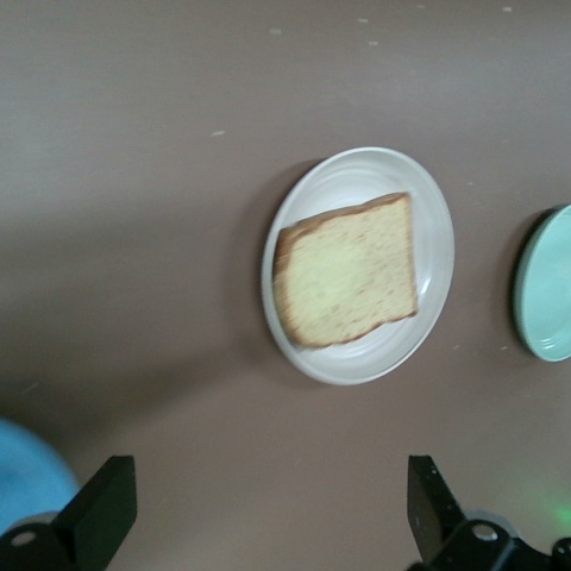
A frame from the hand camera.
| required vertical TCP shift to the bread slice, wrist frame (centimetres) | 6.4 up |
| TCP lateral offset to the bread slice (centimetres) | 4.5 right |
| the bread slice ahead of fingertips along the tool axis (centimetres) | 22.8 |
